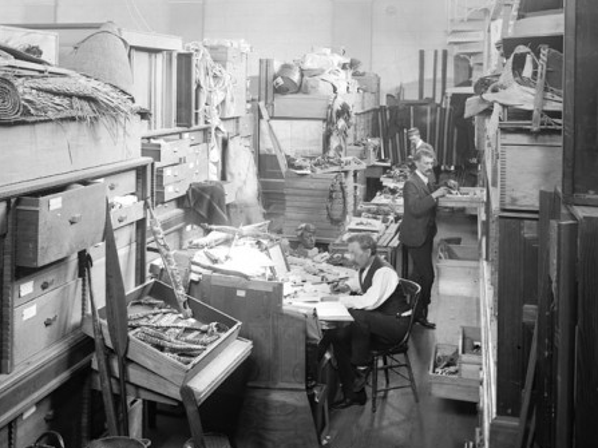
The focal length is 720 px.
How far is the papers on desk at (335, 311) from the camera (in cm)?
573.0
